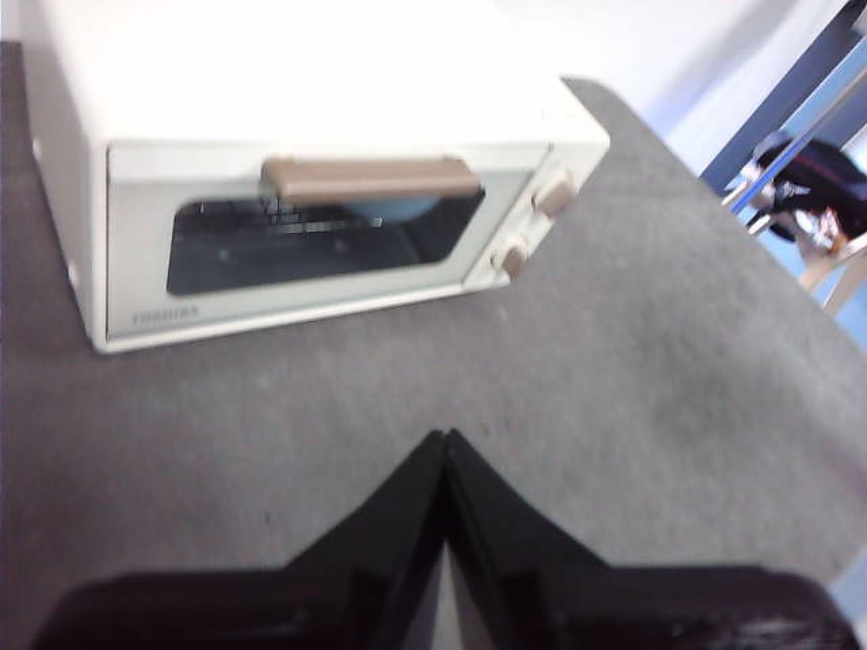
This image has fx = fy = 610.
The handle at (373, 178): nearer than 20 centimeters to the end effector's fingertips? (Y/N) N.
